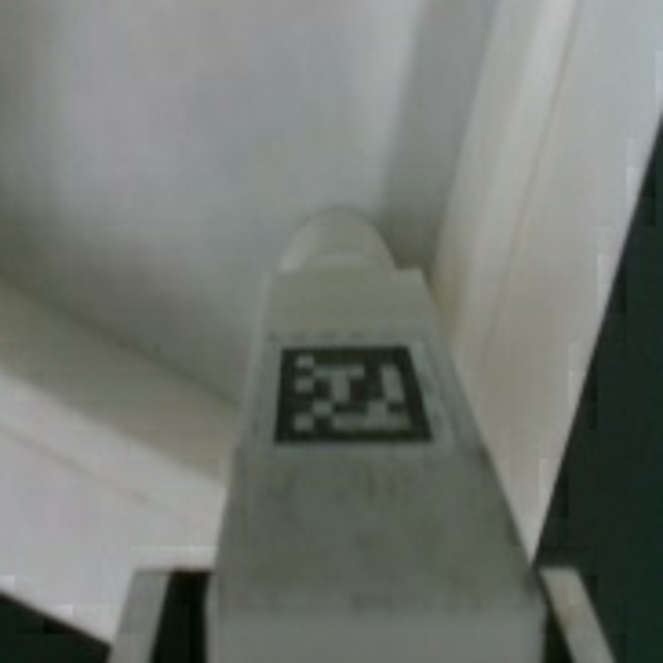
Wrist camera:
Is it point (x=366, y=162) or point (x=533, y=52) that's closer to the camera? Point (x=533, y=52).
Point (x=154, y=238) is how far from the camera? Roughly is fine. 0.14 m.
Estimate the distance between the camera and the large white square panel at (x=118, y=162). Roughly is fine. 0.13 m.
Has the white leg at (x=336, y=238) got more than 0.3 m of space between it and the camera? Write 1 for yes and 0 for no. 0
